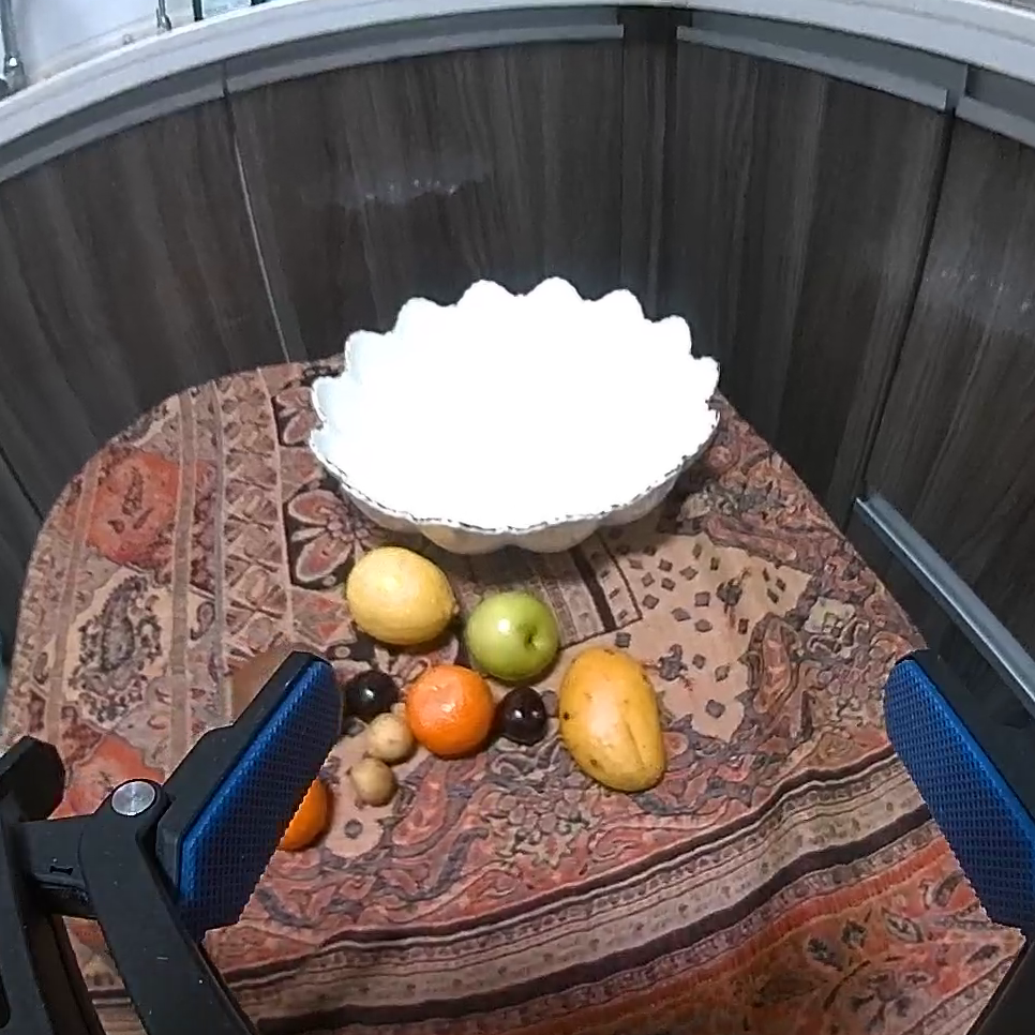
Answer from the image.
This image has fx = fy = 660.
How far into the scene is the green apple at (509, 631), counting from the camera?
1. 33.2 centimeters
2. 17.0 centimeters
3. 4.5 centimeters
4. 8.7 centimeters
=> 1.
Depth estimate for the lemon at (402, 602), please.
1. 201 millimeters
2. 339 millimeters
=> 2.
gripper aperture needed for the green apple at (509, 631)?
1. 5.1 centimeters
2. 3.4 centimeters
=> 1.
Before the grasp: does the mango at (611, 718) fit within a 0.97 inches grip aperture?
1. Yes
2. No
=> 2.
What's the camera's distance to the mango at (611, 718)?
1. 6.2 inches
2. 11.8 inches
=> 2.
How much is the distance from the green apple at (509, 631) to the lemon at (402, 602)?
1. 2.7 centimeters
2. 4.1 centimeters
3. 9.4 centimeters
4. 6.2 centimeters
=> 4.
